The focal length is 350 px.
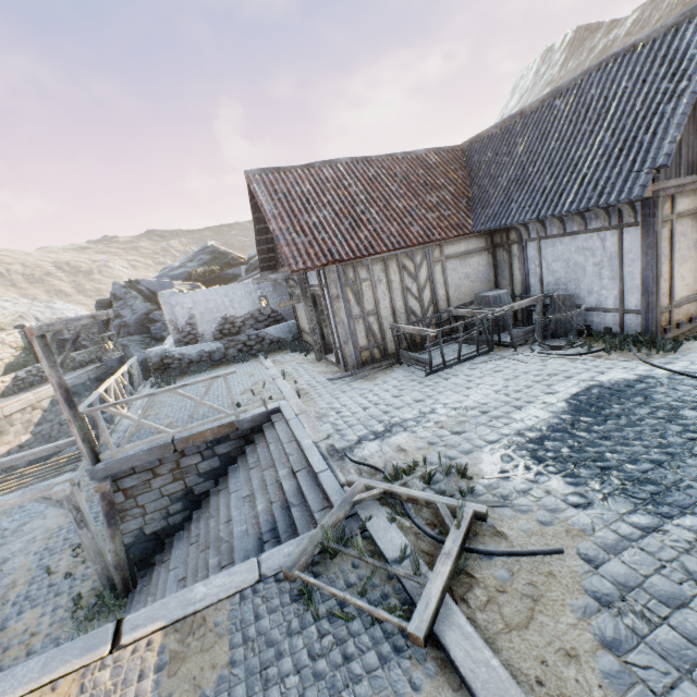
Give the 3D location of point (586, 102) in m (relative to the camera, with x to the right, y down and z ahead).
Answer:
(5.49, -5.67, 8.04)

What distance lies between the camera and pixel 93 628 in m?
7.32

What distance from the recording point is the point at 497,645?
2.62m

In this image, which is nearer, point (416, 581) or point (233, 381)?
point (416, 581)

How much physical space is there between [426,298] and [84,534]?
993 centimetres

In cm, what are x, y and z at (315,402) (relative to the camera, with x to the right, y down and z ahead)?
(-76, 124, 802)

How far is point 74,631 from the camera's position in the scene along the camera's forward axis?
7242 millimetres

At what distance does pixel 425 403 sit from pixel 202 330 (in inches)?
420

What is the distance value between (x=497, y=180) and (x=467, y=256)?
7.47 ft

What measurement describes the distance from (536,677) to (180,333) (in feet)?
47.5

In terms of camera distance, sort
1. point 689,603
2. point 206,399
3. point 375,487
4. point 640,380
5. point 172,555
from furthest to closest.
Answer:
1. point 206,399
2. point 172,555
3. point 640,380
4. point 375,487
5. point 689,603

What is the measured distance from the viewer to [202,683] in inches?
111

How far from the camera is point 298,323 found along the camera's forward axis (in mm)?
13945

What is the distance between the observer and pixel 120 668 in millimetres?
3076

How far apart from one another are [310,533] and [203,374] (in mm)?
10272

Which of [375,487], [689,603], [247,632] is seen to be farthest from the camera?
[375,487]

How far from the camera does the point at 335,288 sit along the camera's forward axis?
8.88m

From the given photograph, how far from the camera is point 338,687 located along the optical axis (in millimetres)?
2596

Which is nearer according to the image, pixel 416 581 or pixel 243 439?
pixel 416 581

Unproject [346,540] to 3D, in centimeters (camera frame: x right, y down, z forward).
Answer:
(-2, 207, 375)

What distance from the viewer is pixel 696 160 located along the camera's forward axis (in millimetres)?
6828

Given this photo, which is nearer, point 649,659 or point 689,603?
point 649,659

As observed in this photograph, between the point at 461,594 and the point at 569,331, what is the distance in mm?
7482
